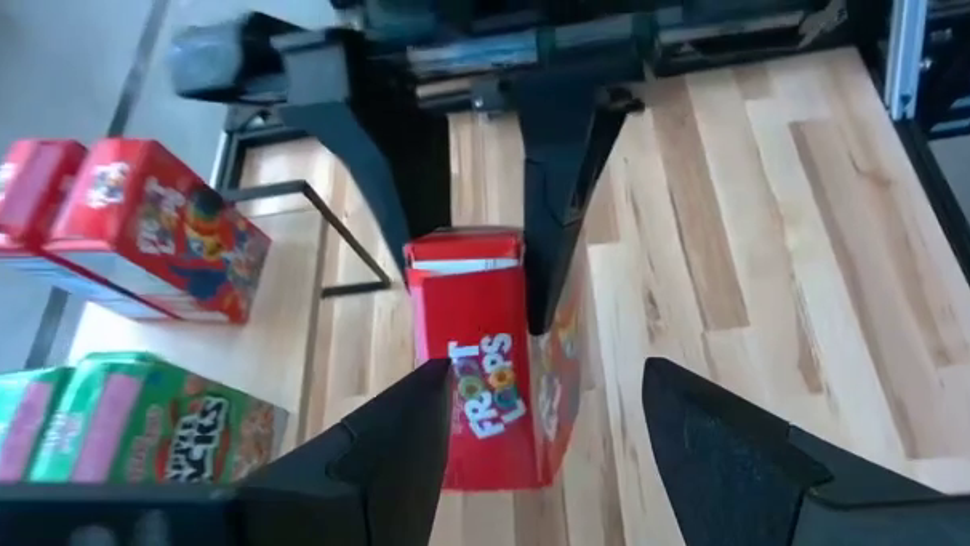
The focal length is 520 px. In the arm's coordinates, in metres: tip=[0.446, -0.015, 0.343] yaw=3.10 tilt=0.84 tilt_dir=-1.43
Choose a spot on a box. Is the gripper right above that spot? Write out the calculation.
Box: at (489, 377)
Where the gripper would land: (610, 512)
Offset right in the picture ≈ -0.020 m
Offset up in the picture ≈ 0.011 m
Picture right, in the arm's axes = (cos(yaw), sin(yaw)) = (cos(3.10), sin(3.10)) = (-0.999, 0.042)
Picture up, in the arm's axes = (-sin(yaw), cos(yaw)) = (-0.042, -0.999)
Move = offset right × picture right + offset up × picture up = -0.020 × (-0.999, 0.042) + 0.011 × (-0.042, -0.999) = (0.020, -0.012) m
Goal = tip + move = (0.446, -0.015) + (0.020, -0.012) = (0.466, -0.027) m
Distance to move = √(0.020² + (-0.012)²) = 0.023 m
Lined up (within 0.02 m)? 0.023 ≥ 0.02, so no
